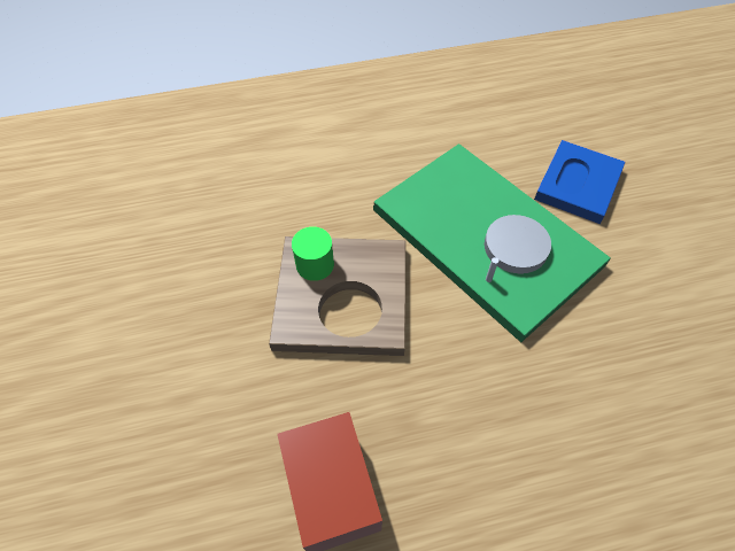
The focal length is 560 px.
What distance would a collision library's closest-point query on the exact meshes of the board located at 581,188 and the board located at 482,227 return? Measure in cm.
1
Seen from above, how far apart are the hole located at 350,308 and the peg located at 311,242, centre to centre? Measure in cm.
4
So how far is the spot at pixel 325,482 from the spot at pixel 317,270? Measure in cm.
14
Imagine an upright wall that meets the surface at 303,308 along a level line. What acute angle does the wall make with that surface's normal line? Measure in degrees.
0
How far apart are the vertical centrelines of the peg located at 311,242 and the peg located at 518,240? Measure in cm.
14
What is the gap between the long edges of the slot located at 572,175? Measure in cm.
2
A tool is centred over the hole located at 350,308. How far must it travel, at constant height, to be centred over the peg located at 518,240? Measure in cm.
12
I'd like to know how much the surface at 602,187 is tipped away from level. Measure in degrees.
0
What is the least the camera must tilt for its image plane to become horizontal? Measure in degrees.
32
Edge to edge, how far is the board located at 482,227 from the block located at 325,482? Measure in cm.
12
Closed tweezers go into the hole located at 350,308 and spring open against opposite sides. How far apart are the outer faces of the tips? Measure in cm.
4
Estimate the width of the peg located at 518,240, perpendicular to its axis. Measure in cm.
4
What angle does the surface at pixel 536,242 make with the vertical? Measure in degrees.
90
